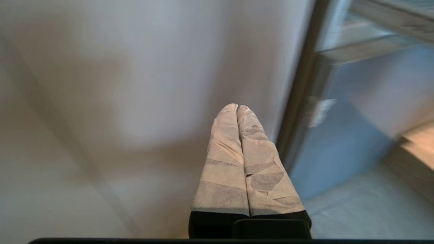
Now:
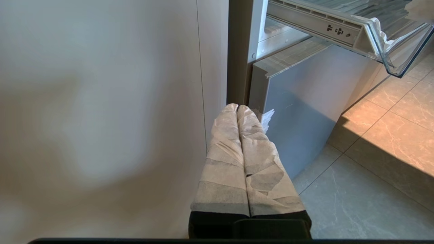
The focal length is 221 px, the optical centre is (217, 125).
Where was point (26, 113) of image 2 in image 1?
[80, 90]
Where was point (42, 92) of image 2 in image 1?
[95, 72]
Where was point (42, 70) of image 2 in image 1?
[97, 52]
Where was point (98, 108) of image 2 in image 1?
[138, 90]
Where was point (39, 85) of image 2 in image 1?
[93, 66]
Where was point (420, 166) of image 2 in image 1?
out of view
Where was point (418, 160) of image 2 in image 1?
out of view
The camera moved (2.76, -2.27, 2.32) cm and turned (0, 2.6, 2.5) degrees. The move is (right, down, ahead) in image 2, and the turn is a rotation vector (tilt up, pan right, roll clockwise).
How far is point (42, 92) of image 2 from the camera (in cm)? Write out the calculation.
In image 1: (95, 72)
Lens distortion: small
Without the rotation = (95, 72) rotated by (0, -2.6, -2.5) degrees = (79, 76)
Shift in x = 79 - 42 = 37 px
Pixels from centre = 79 - 217 = -138 px
Depth = (focal length * move right - pixels from centre * move ahead) / shift = (221 * 2.76 - (-138) * 2.32) / 37 = (609.96 - (-320.16)) / 37 = 930.12 / 37 = 25.1 cm
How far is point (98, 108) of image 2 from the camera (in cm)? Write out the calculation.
In image 1: (138, 90)
Lens distortion: small
Without the rotation = (138, 90) rotated by (0, -2.6, -2.5) degrees = (125, 93)
Shift in x = 125 - 98 = 27 px
Pixels from centre = 125 - 217 = -92 px
Depth = (focal length * move right - pixels from centre * move ahead) / shift = (221 * 2.76 - (-92) * 2.32) / 27 = (609.96 - (-213.44)) / 27 = 823.4 / 27 = 30.5 cm
